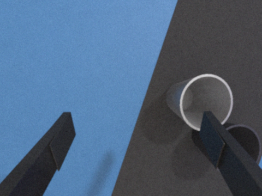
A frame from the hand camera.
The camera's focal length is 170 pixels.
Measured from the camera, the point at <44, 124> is 298 mm away.
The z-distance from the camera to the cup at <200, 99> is 298 mm.
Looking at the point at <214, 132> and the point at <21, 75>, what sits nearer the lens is the point at <214, 132>.
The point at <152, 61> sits 311 mm from the camera.
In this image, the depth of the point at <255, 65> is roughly 335 mm.
